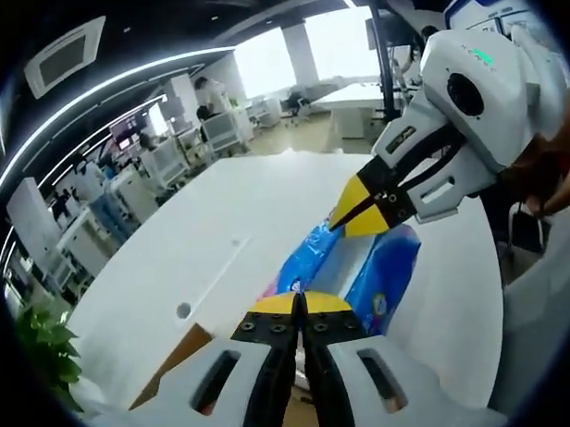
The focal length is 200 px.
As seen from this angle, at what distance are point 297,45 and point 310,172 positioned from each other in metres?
4.804

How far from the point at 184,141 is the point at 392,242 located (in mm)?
4095

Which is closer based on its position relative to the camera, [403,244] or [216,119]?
[403,244]

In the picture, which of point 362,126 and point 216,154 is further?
point 216,154

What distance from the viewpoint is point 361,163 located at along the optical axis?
608mm

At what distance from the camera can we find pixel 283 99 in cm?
399.6

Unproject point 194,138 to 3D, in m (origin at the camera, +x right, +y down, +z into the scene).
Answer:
(-1.853, -1.510, 3.484)

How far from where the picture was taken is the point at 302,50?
137.43 inches

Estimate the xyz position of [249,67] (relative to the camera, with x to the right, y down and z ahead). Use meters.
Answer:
(-1.036, -4.001, 4.224)

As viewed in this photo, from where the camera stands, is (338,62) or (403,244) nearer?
(403,244)

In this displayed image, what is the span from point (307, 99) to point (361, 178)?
4.577m

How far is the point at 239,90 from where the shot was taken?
15.671 feet

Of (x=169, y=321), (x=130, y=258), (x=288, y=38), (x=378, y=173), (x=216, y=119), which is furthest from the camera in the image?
(x=288, y=38)

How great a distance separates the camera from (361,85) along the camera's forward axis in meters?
2.780

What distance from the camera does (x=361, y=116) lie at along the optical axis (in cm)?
221.0

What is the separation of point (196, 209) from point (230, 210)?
0.172 m

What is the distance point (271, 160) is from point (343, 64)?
4.282 metres

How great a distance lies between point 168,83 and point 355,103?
5.732 meters

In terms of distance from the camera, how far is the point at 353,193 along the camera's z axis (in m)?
0.134

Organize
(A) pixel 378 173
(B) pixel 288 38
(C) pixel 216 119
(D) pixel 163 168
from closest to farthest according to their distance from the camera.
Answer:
(A) pixel 378 173, (D) pixel 163 168, (C) pixel 216 119, (B) pixel 288 38

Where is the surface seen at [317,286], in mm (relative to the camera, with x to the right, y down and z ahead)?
(22, 49, 124)

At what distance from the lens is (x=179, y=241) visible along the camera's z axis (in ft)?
1.782

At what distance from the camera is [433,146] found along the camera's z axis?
0.097 metres
